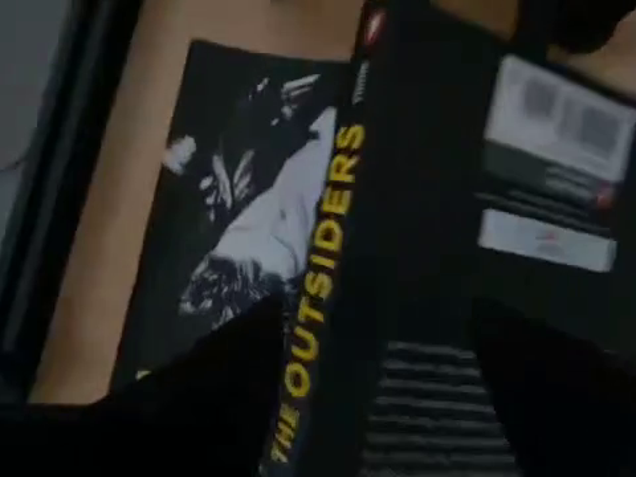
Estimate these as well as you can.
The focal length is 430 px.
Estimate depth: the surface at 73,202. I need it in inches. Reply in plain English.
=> The surface at 73,202 appears at a camera distance of 8.5 inches.
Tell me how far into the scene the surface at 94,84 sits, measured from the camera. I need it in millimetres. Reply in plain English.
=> The camera is separated from the surface at 94,84 by 212 millimetres.
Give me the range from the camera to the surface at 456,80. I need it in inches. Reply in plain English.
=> From where the picture was taken, the surface at 456,80 is about 5.1 inches away.
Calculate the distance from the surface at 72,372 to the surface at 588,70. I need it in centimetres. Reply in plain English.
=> The straight-line distance between the surface at 72,372 and the surface at 588,70 is 29.1 centimetres.
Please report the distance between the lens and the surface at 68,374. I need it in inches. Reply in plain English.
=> The range from the camera to the surface at 68,374 is 8.7 inches.
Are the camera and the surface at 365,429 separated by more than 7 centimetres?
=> yes
